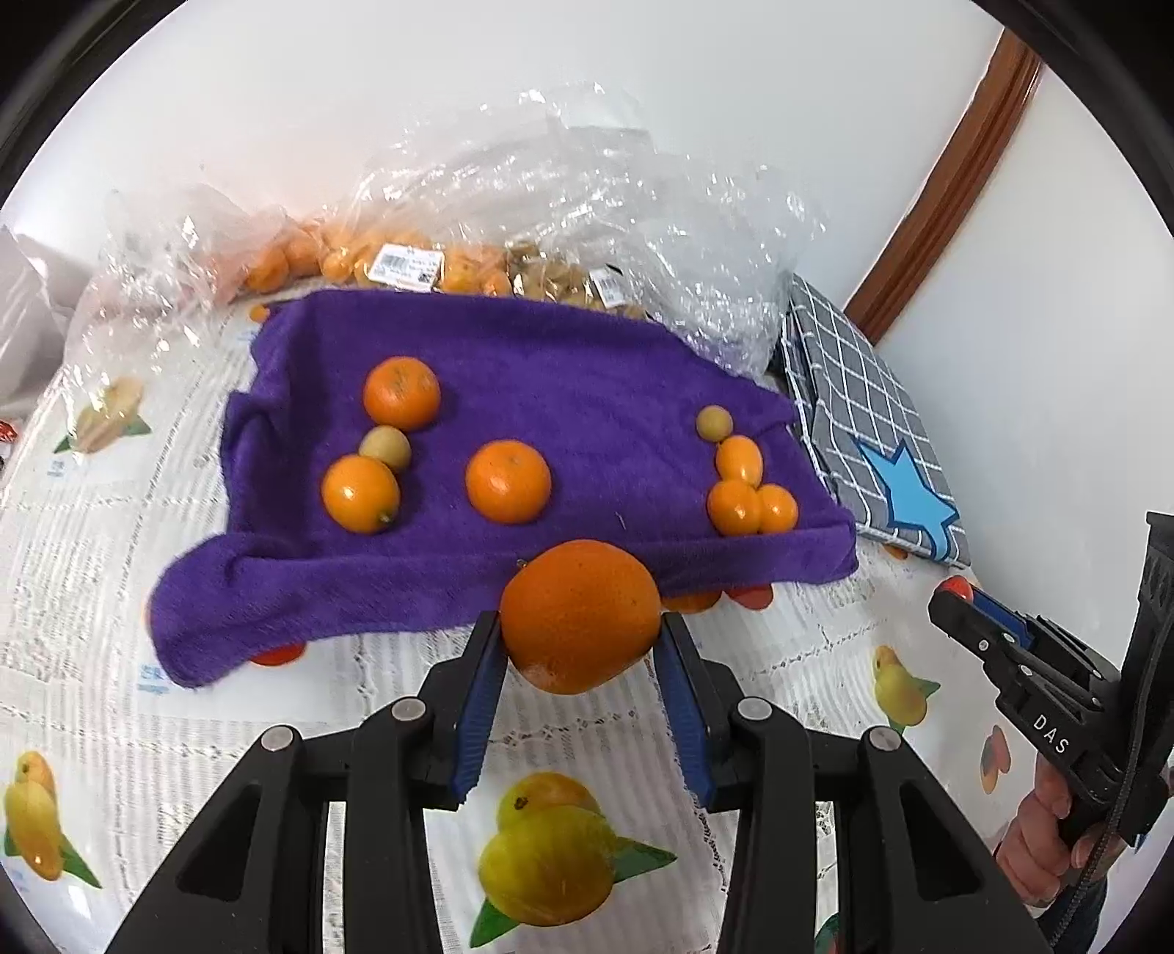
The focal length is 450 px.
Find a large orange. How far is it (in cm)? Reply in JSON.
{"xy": [580, 610], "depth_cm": 10.1}
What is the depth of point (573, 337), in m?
0.318
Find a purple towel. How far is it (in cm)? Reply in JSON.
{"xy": [609, 395], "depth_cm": 30.7}
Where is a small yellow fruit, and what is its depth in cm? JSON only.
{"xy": [385, 442], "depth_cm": 19.5}
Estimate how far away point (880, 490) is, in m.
0.338
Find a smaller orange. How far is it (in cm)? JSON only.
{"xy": [739, 459], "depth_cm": 27.3}
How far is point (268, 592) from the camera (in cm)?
12.7
